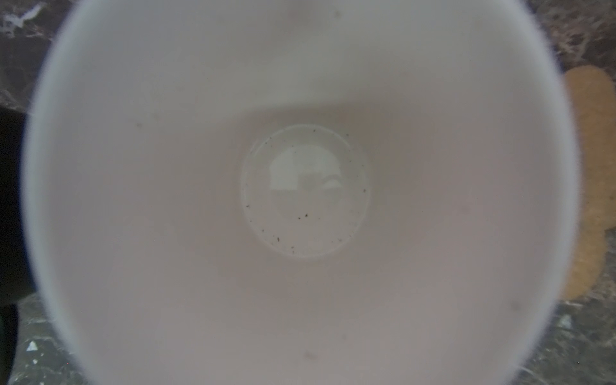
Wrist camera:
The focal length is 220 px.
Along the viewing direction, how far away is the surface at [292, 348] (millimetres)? Close to 64 millimeters.
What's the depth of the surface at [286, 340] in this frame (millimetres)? It's 71 millimeters away.
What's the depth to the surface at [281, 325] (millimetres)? It's about 69 millimeters away.
